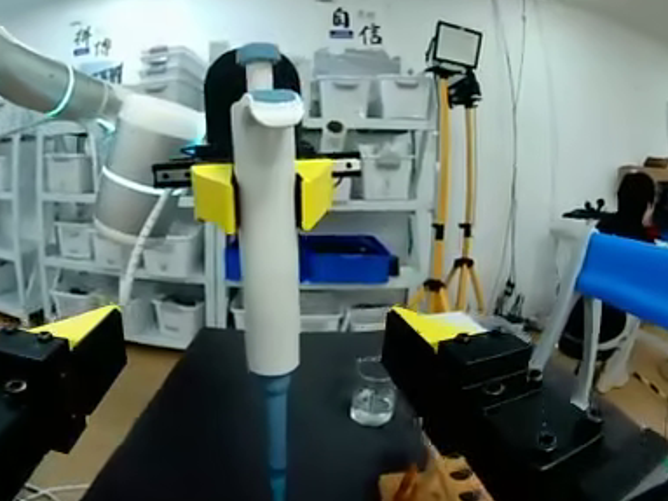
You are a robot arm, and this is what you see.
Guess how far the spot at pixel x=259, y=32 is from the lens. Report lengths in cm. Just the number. 212.2
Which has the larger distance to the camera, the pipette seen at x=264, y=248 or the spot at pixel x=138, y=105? spot at pixel x=138, y=105
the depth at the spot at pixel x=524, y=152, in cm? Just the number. 245.9
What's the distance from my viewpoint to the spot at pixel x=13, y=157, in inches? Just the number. 62.7
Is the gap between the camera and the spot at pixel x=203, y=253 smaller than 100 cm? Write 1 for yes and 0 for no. 0
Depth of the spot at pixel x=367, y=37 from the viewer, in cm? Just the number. 220.0
